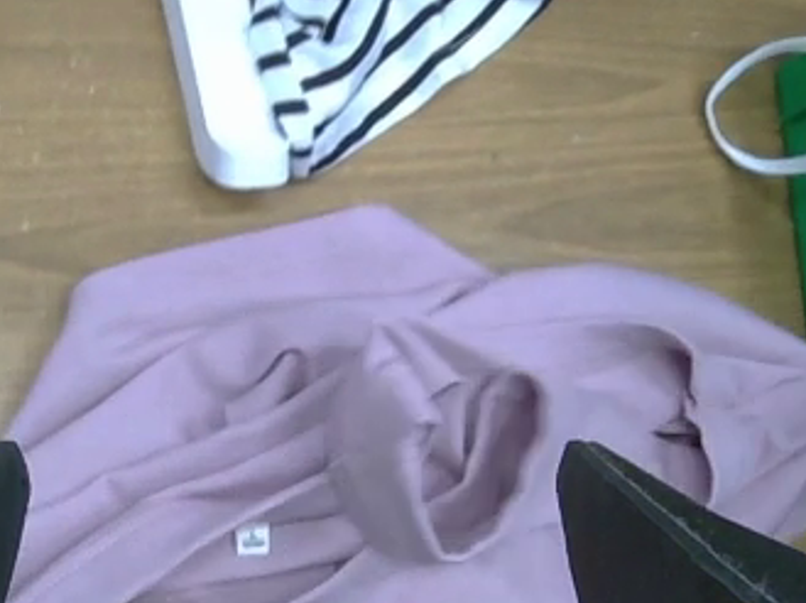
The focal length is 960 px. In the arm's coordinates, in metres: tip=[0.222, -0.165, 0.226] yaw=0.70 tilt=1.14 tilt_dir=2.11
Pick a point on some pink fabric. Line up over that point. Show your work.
Pink fabric: at (331, 378)
Going straight down, the gripper lands at: (129, 525)
Offset right in the picture ≈ 0.068 m
Offset up in the picture ≈ 0.051 m
Picture right, in the arm's axes = (cos(yaw), sin(yaw)) = (cos(0.70), sin(0.70)) = (0.765, 0.644)
Picture up, in the arm's axes = (-sin(yaw), cos(yaw)) = (-0.644, 0.765)
Move = offset right × picture right + offset up × picture up = 0.068 × (0.765, 0.644) + 0.051 × (-0.644, 0.765) = (0.019, 0.083) m
Goal = tip + move = (0.222, -0.165) + (0.019, 0.083) = (0.241, -0.082) m
Distance to move = √(0.019² + 0.083²) = 0.085 m
Lined up before the move (within 0.02 m)? 0.085 ≥ 0.02, so no
